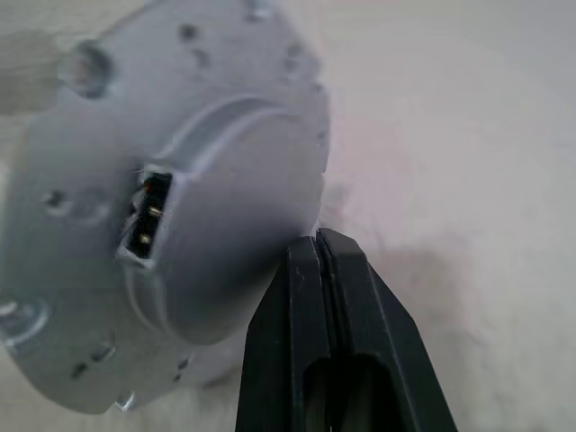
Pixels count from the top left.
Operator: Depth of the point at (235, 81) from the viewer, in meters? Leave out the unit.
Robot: 0.076
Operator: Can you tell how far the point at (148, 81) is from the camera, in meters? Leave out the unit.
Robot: 0.064
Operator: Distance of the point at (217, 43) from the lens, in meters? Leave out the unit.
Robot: 0.072
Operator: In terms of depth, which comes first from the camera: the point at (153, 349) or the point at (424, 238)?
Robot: point at (153, 349)
